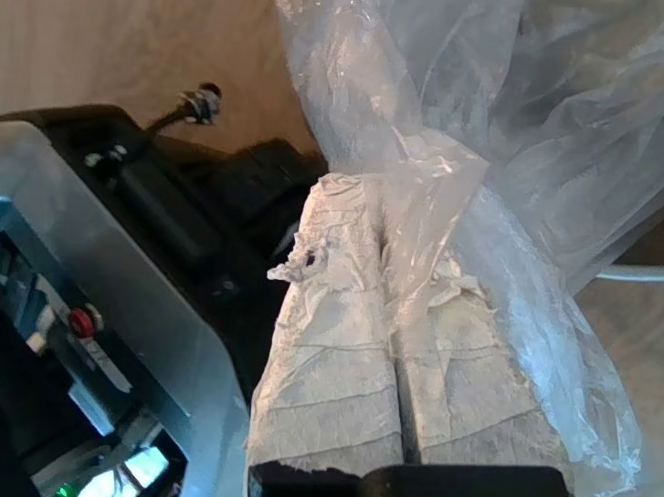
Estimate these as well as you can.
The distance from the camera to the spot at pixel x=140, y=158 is 18.8 in.
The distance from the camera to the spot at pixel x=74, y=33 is 29.5 in.
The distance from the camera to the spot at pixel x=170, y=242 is 17.0 in.
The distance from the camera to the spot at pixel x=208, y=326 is 15.8 in.
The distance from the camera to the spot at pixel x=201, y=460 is 18.2 in.
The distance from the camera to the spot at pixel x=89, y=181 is 17.0 in.
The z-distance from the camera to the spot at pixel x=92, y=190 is 16.8 in.
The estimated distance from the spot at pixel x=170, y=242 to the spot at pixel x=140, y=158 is 3.6 in.
